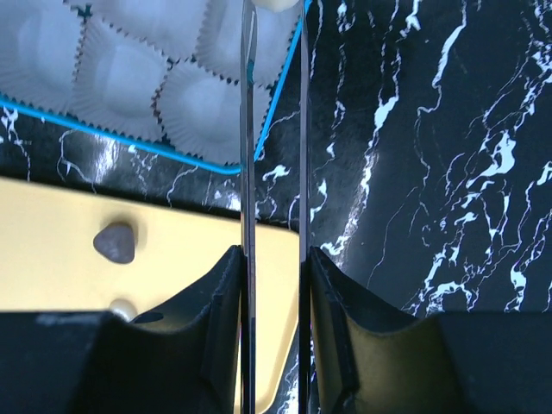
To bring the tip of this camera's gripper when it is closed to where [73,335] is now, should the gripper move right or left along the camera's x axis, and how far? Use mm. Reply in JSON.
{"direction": "left", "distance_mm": 19}

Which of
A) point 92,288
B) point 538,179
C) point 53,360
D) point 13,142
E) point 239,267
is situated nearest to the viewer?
point 53,360

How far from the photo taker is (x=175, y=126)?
9.53 inches

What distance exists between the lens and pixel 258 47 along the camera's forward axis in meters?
0.24

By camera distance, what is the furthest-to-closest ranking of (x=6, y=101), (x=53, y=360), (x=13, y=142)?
(x=13, y=142) > (x=6, y=101) > (x=53, y=360)

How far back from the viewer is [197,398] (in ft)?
0.22

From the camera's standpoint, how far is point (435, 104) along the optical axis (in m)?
0.28

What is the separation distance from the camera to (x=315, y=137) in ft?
0.92

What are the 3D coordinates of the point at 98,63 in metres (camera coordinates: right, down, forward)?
(-0.121, -0.099, 0.224)

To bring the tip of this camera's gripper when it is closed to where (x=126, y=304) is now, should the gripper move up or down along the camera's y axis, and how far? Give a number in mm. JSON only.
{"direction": "down", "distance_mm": 66}

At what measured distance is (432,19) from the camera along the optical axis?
260mm

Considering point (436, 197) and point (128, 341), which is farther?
point (436, 197)

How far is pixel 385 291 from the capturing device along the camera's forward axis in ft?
1.11

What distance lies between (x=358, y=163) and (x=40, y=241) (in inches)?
10.83

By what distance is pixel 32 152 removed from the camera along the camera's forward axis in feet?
0.84

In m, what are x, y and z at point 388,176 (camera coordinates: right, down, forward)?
(0.097, -0.030, 0.299)

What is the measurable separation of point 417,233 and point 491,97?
0.13 metres

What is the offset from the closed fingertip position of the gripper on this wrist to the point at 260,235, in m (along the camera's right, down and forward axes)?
(-0.015, 0.003, 0.148)

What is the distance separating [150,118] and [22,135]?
4.05 inches

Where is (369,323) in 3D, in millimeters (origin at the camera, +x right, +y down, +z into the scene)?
(19, 23, 69)

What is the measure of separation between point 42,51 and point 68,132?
5.6cm

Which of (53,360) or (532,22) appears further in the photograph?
(532,22)

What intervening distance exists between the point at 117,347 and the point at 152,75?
0.24 metres

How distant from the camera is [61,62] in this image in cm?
23.6

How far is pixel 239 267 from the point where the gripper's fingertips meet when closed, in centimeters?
3.3

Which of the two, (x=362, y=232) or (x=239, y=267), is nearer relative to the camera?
(x=239, y=267)

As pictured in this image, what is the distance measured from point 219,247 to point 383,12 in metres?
0.23
